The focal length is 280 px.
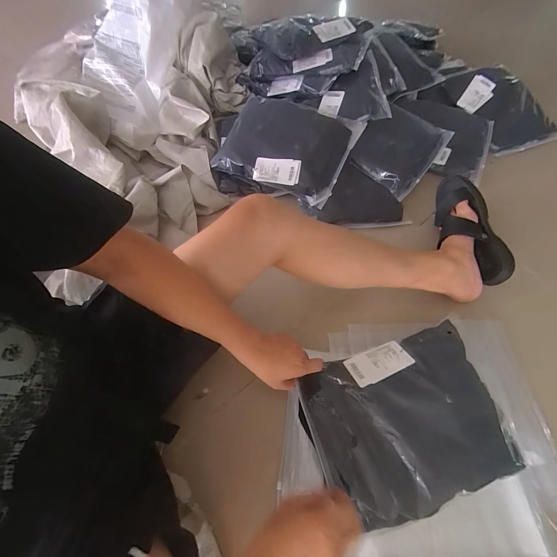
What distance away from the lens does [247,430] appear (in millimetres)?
552

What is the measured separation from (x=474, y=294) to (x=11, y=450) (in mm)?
788

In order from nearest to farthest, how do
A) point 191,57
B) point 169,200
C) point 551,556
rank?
point 551,556 < point 169,200 < point 191,57

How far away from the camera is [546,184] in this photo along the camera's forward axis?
3.483 feet

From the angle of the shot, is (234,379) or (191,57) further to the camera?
(191,57)

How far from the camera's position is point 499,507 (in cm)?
47.7

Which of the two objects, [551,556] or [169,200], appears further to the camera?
[169,200]

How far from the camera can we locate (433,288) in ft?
2.063

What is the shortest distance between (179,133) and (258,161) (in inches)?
11.41

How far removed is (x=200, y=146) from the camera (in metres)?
0.858

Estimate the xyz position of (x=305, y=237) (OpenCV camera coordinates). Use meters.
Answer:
(0.049, -0.074, 0.514)

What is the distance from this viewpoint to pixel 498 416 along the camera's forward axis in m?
0.504

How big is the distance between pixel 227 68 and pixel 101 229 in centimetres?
90.8

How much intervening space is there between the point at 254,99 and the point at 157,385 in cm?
85.1

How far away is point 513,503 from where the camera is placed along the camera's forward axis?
1.575 feet

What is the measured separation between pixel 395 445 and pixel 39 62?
5.514 feet

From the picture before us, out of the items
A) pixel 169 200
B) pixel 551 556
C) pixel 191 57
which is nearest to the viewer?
pixel 551 556

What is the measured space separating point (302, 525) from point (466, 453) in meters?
0.305

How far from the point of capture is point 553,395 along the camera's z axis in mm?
803

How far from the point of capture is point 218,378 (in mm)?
585

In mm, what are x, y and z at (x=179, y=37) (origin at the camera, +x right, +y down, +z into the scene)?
(-299, -726, 856)

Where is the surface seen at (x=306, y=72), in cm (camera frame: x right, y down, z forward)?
(8.7, -64.8, 89.5)

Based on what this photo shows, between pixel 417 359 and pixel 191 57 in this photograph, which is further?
pixel 191 57
